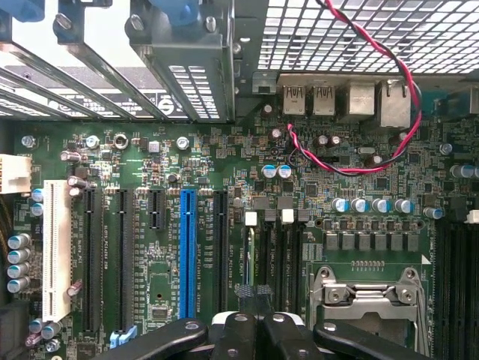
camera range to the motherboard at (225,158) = 19.0 cm
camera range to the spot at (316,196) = 19.0 cm
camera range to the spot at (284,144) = 19.0 cm
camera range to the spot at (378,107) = 16.4 cm
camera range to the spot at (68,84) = 12.1 cm
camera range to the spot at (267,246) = 18.7 cm
